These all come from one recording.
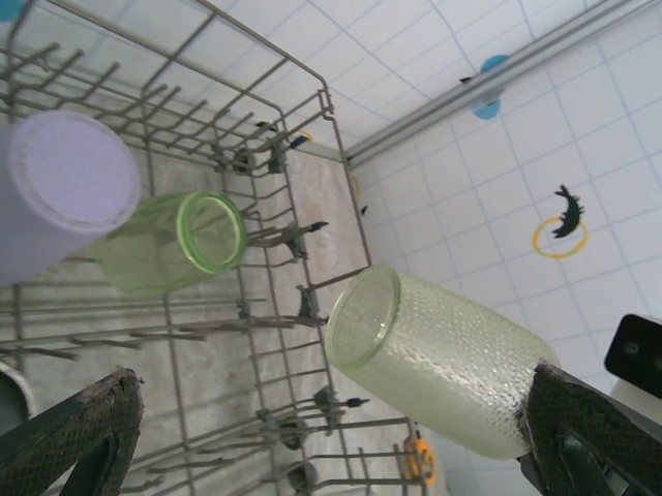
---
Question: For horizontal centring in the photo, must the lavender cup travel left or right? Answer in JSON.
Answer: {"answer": "right"}

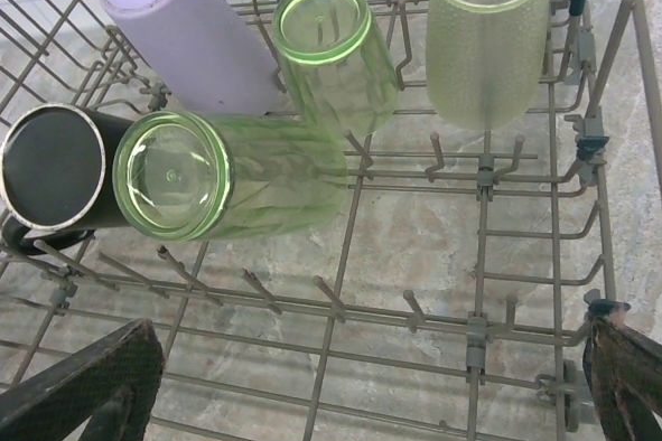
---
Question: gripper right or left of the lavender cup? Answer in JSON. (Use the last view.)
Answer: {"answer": "right"}

